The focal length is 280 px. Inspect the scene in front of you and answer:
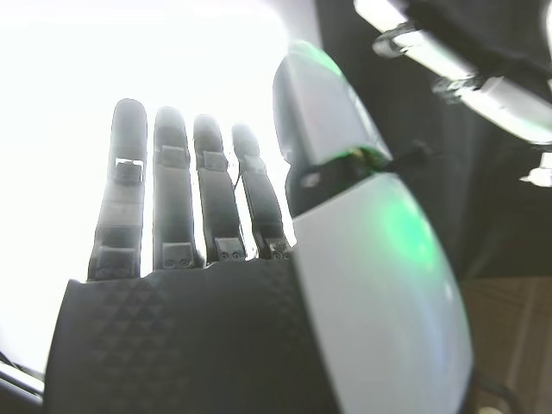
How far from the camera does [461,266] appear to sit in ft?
3.339

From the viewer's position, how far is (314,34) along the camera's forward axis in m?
0.618

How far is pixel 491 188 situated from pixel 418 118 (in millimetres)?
316

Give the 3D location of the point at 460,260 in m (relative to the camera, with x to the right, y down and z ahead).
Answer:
(0.680, 0.169, 1.002)

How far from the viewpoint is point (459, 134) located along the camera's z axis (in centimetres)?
78.0

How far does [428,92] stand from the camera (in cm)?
74.4

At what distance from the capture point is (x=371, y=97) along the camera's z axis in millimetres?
738

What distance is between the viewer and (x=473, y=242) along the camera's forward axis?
3.084ft

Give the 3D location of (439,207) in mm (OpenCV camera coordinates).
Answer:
(528, -24, 885)

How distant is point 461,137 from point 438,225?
29.5 centimetres

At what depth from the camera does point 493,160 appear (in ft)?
2.507

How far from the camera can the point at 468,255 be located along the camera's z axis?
97.8 cm

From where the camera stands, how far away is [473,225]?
2.972ft

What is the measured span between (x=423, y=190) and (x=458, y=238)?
26.6 centimetres

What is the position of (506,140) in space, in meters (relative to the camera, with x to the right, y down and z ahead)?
(0.620, -0.203, 0.715)
